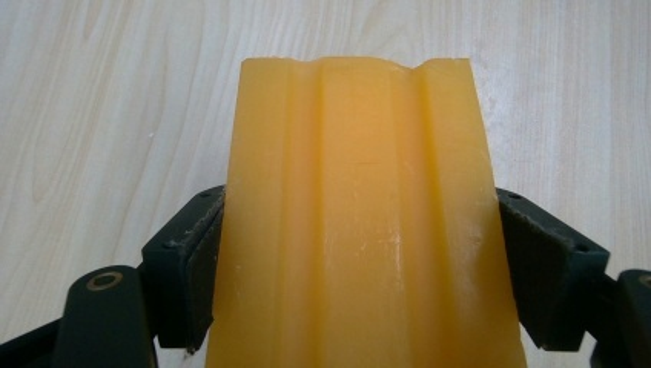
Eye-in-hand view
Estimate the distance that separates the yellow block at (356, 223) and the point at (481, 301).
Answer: around 3.3 cm
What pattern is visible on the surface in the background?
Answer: The background surface displays a pale wood-grain pattern.
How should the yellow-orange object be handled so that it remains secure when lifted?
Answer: It should be held firmly and evenly from its two opposite sides and lifted steadily.
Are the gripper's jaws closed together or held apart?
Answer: Held apart
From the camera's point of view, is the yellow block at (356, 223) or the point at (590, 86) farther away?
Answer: the point at (590, 86)
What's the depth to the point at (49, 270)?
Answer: around 17.6 cm
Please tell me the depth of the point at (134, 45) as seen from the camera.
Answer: around 19.9 cm
